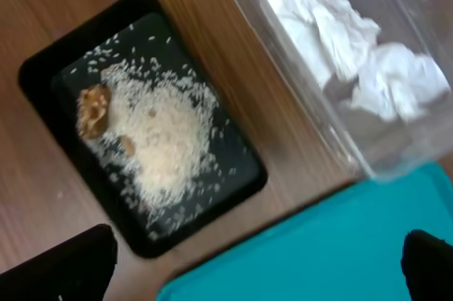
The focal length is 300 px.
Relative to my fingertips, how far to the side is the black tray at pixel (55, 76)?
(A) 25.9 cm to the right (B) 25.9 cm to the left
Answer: B
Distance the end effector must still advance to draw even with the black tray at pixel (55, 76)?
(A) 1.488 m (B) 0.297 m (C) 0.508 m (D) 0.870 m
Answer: B
